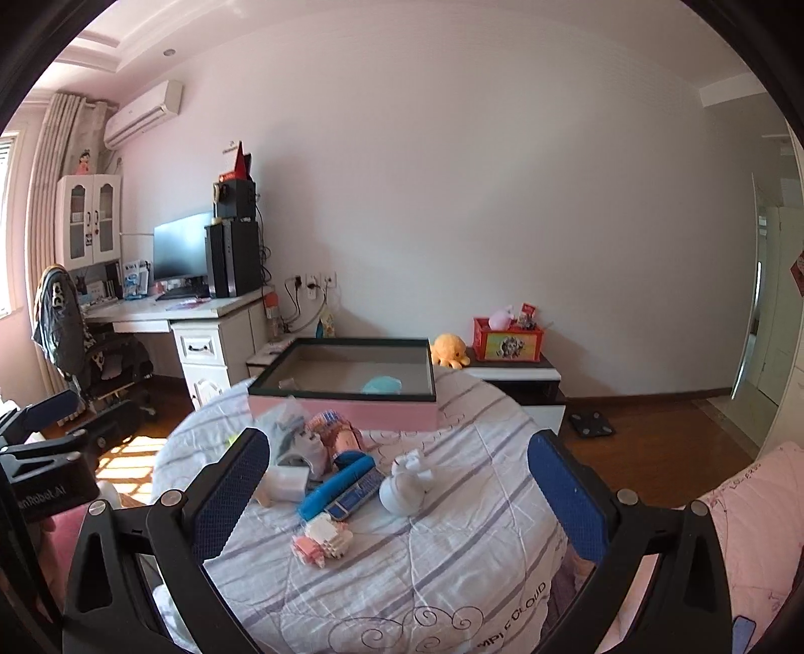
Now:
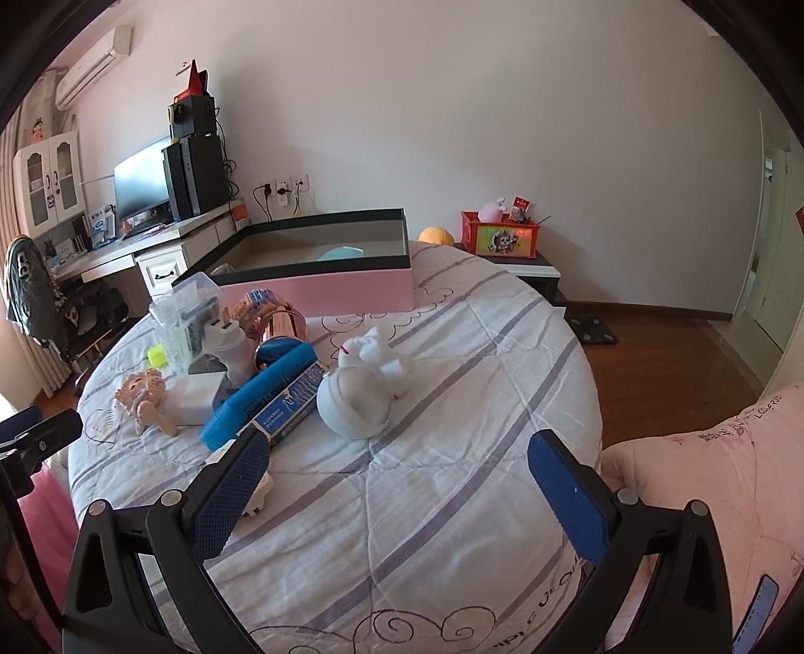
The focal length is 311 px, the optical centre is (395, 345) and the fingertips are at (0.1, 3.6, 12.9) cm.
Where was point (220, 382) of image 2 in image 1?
[307, 475]
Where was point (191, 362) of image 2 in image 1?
[281, 457]
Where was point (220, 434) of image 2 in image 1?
[311, 509]
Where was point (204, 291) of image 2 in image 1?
[294, 411]
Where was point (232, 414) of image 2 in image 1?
[321, 497]
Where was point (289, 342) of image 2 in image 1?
[356, 454]
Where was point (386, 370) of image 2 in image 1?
[421, 475]
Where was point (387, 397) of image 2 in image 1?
[422, 491]
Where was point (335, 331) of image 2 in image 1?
[380, 443]
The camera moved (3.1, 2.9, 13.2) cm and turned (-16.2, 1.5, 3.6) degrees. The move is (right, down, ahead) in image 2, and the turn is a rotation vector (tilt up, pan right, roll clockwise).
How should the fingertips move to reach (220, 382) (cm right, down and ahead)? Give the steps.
Match in image 1: (307, 475)
Lens distortion: too large to triangulate
Depth ~ 20.4 cm
Right of the camera ~ -13.1 cm
Down from the camera ~ 2.8 cm
From the fingertips = (right, down, depth) - fingertips = (-13.1, 2.8, 20.4) - (0.1, 3.6, 12.9) = (-13.2, -0.8, 7.5) cm
Would closing now pinch that exact spot? no
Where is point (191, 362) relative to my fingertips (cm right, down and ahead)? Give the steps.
Match in image 1: (281, 457)
Lens distortion: too large to triangulate
Depth ~ 21.6 cm
Right of the camera ~ -16.9 cm
Down from the camera ~ 1.4 cm
From the fingertips = (right, down, depth) - fingertips = (-16.9, 1.4, 21.6) - (0.1, 3.6, 12.9) = (-17.0, -2.2, 8.7) cm
Would closing now pinch that exact spot? no
